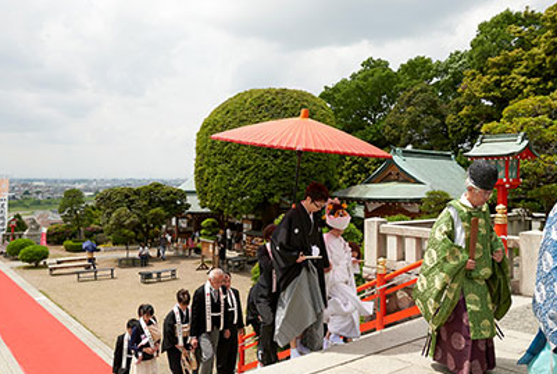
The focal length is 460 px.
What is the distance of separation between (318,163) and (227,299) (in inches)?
636

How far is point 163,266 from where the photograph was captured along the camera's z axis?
78.9ft

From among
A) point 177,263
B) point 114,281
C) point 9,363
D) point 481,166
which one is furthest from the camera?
point 177,263

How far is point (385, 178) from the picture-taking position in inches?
946

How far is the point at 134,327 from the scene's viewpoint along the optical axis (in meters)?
6.83

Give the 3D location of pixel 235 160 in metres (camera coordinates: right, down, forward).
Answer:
(-1.98, -1.27, 21.96)

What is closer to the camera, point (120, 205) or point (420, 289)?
point (420, 289)

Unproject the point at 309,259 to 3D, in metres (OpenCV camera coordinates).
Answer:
(0.36, 0.82, 5.30)

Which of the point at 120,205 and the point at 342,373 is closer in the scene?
the point at 342,373

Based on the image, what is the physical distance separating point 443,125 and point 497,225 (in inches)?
874

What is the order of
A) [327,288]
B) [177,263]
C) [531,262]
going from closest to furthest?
[327,288], [531,262], [177,263]

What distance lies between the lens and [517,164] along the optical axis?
393 inches

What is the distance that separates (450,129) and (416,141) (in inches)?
96.0

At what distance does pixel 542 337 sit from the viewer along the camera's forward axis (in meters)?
3.96

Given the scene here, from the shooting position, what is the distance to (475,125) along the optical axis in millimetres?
26809

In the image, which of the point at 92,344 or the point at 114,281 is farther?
the point at 114,281

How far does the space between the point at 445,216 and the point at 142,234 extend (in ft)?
73.5

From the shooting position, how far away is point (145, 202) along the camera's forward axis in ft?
83.0

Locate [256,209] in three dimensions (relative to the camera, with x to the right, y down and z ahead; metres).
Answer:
(-1.04, 1.08, 22.92)

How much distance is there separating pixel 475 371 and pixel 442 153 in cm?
2326

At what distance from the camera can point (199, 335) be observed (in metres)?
6.59

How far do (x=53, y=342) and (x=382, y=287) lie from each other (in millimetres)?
9262

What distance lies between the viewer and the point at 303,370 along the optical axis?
15.1 feet
